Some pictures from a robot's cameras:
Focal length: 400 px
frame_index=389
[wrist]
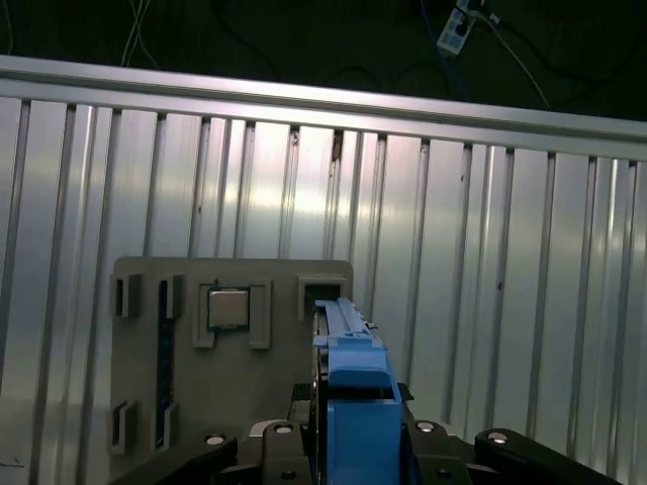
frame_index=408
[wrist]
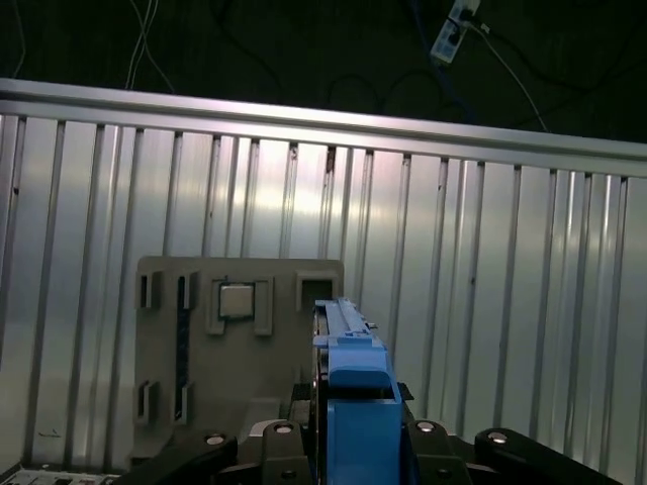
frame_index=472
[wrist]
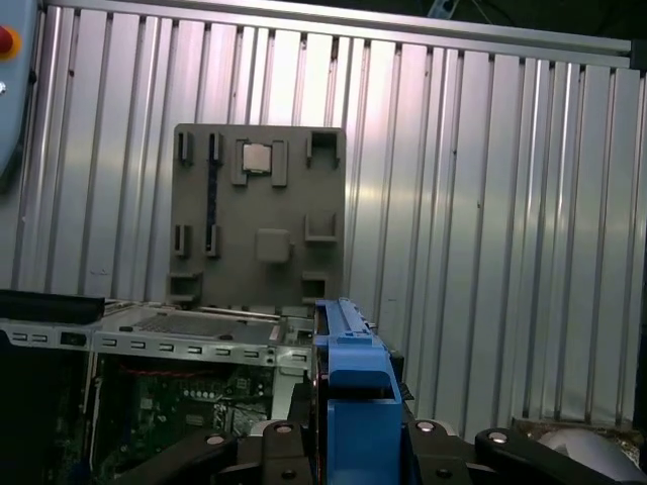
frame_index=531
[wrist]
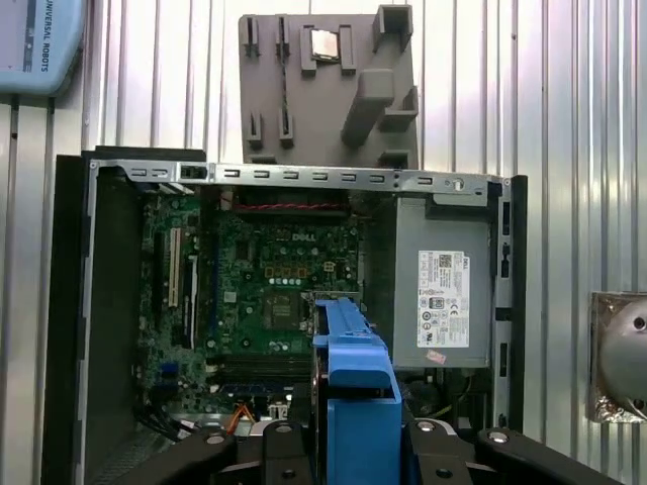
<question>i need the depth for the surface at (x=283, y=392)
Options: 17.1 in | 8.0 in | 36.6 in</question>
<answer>17.1 in</answer>
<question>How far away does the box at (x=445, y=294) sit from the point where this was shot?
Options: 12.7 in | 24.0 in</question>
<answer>12.7 in</answer>
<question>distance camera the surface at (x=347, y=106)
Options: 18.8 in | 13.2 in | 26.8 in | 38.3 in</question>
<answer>18.8 in</answer>
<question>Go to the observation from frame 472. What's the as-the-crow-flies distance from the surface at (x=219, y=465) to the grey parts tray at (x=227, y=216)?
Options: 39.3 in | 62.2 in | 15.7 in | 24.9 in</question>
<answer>15.7 in</answer>
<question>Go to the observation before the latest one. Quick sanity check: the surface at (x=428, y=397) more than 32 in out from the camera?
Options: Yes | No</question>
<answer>No</answer>
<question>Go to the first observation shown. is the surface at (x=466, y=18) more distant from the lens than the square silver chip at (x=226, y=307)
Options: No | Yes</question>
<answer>Yes</answer>
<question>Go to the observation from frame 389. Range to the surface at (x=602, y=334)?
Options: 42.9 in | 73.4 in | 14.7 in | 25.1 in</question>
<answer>14.7 in</answer>
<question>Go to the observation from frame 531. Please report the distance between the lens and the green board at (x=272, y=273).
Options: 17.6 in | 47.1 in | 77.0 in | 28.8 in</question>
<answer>17.6 in</answer>
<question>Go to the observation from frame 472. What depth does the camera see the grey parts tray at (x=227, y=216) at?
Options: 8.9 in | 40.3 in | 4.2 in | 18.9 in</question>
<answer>18.9 in</answer>
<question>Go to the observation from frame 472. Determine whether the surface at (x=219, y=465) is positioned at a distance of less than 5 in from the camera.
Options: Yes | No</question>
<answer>Yes</answer>
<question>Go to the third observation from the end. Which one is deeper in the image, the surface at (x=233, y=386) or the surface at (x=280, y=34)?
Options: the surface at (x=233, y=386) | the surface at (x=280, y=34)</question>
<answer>the surface at (x=280, y=34)</answer>
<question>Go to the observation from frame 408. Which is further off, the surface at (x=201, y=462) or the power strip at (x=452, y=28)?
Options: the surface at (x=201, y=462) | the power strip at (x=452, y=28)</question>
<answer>the power strip at (x=452, y=28)</answer>
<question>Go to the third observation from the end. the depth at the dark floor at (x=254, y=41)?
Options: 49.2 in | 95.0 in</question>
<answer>49.2 in</answer>
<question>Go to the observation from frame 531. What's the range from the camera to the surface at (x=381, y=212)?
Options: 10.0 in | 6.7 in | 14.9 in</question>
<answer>14.9 in</answer>
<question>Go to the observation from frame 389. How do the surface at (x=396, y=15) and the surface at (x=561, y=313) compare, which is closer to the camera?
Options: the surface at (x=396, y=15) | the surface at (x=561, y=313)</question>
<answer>the surface at (x=561, y=313)</answer>
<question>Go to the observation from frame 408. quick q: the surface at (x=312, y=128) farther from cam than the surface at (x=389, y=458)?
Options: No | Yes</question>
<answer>Yes</answer>
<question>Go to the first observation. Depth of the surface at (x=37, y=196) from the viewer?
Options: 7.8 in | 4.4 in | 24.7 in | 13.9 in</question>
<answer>13.9 in</answer>
